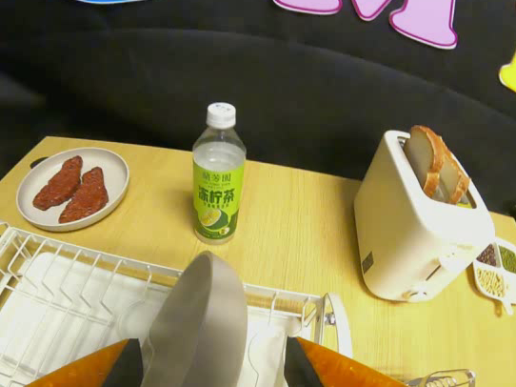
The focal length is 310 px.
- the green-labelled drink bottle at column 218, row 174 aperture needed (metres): 0.05
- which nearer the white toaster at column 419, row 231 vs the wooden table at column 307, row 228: white toaster
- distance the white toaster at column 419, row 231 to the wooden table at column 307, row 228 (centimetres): 19
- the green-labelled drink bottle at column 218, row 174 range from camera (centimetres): 32
